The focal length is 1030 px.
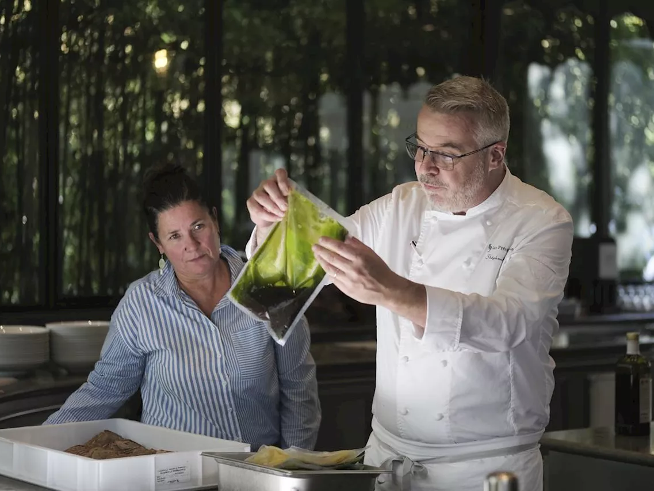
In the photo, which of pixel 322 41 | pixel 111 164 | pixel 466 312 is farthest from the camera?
pixel 322 41

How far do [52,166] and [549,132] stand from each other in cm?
376

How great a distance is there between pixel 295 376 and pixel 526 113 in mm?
4386

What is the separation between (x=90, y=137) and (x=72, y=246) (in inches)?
18.6

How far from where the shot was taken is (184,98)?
4.78 meters

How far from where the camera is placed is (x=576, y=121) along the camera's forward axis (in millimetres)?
7075

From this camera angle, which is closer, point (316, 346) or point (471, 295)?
point (471, 295)

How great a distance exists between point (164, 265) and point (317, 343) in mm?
2254

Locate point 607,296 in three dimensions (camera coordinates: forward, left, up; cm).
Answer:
(679, -185, -33)

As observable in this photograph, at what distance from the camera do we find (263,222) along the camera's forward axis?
2.16 metres

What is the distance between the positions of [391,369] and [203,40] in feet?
9.23

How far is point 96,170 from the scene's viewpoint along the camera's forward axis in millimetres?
4450

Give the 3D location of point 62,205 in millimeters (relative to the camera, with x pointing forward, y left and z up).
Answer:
(4361, 1116, 170)

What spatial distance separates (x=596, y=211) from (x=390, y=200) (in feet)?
15.8

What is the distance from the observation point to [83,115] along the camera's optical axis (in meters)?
4.39

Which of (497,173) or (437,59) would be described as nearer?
(497,173)

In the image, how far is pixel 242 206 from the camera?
507 cm

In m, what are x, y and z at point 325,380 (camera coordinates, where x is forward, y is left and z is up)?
(4.22, 0.00, -0.55)

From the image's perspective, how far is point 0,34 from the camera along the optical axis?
412 centimetres

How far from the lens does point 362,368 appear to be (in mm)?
4339

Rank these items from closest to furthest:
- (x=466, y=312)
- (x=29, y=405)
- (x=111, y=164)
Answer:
1. (x=466, y=312)
2. (x=29, y=405)
3. (x=111, y=164)

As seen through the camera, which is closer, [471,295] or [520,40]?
[471,295]

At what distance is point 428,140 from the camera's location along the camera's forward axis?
2.28 meters
